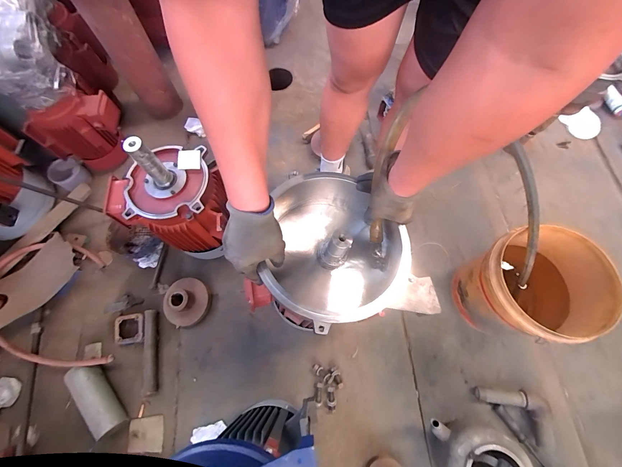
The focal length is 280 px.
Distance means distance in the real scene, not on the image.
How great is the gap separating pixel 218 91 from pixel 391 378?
98.2 centimetres

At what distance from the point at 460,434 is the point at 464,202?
859mm

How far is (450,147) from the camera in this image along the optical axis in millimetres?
288

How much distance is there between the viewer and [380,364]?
3.156 feet

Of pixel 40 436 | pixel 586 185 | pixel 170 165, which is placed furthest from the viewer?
pixel 586 185

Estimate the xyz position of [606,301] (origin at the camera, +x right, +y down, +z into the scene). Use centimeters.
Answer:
(76.7, 17.6, 73.5)

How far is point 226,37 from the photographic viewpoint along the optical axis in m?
0.29

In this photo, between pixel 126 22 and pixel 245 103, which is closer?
pixel 245 103

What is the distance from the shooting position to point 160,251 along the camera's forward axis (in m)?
1.14

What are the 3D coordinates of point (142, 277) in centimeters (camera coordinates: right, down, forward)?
(-65.7, 17.0, 110.4)

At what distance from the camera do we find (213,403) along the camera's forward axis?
0.93m

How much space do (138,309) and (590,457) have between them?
160.1 centimetres

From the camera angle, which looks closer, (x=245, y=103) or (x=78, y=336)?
(x=245, y=103)

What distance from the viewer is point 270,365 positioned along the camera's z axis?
3.076 ft

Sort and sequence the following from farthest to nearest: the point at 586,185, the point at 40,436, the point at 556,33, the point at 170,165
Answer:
1. the point at 586,185
2. the point at 40,436
3. the point at 170,165
4. the point at 556,33

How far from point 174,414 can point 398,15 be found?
1264 millimetres

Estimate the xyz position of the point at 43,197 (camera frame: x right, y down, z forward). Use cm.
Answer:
(-114.9, -15.6, 121.3)

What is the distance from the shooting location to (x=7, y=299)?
3.552ft

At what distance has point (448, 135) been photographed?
282 mm

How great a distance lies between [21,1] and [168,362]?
1274 mm

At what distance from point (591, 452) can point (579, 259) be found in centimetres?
63.3

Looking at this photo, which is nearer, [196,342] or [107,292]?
[196,342]

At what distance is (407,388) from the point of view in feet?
3.08
